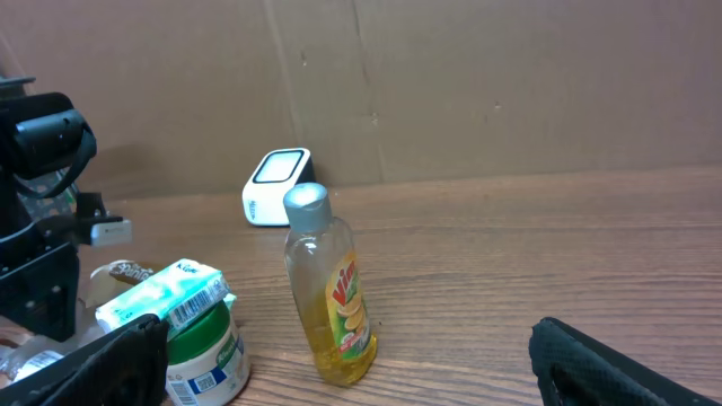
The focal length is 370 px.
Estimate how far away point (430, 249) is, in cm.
44.2
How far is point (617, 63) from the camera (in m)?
0.483
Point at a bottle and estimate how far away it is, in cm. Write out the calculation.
Position in the image: (322, 270)
Edges: (293, 291), (357, 276)
Apparent size = √((357 - 293)² + (291 - 276)²) = 66 px
Actual size ≈ 4.9 cm
Depth = focal length · actual size / apparent size = 370 · 4.9 / 66 = 27.5 cm
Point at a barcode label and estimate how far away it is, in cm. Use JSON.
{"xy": [176, 387], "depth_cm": 27.5}
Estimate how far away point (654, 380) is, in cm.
6.3
